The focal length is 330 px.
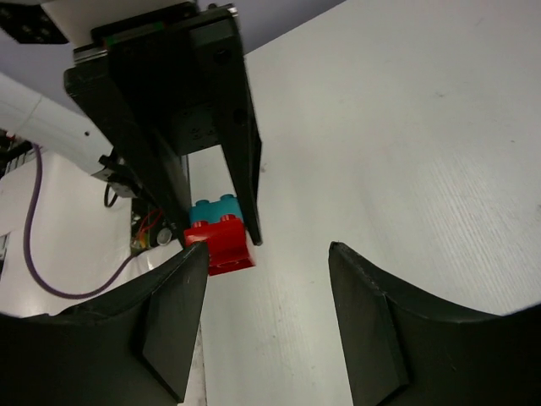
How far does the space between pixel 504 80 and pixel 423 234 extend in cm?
23.1

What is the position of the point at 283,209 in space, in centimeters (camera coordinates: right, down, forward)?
(2.3, 1.1, 48.3)

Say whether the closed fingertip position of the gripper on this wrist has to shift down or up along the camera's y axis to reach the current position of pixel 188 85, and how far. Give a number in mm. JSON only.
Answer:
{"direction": "up", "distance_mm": 82}

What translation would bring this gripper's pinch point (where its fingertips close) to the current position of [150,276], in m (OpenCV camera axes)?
(-0.036, 0.002, -0.047)

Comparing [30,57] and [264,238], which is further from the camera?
[30,57]

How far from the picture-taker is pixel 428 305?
75 millimetres

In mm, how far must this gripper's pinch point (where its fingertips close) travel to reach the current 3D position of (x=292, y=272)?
300

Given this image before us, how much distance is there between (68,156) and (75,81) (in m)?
0.354

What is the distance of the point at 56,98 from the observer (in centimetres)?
71.3

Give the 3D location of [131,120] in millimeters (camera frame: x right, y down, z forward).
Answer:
(-66, -39, 160)

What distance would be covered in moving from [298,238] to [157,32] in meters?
0.344

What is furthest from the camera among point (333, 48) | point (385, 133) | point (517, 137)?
point (333, 48)

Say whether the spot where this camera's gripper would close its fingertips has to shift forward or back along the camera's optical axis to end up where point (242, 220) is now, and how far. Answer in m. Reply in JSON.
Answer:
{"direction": "forward", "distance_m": 0.043}

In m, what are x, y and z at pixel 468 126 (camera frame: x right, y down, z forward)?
(0.255, -0.095, 0.418)

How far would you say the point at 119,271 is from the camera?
561 millimetres

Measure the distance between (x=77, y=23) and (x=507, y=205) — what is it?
1.382ft

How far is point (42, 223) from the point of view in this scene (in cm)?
72.9

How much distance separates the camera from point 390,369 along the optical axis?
72mm

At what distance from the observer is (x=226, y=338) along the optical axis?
0.439 metres

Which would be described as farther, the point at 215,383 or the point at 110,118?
the point at 215,383

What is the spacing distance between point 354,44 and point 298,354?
0.486 m

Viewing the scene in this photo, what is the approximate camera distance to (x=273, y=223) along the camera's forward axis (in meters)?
0.480

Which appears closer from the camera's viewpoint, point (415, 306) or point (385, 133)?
point (415, 306)

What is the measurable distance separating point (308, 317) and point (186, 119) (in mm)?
299

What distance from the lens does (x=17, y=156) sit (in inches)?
36.99

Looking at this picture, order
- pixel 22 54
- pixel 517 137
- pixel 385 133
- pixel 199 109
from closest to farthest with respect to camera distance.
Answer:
pixel 199 109, pixel 517 137, pixel 385 133, pixel 22 54

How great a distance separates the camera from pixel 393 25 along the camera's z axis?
21.09 inches
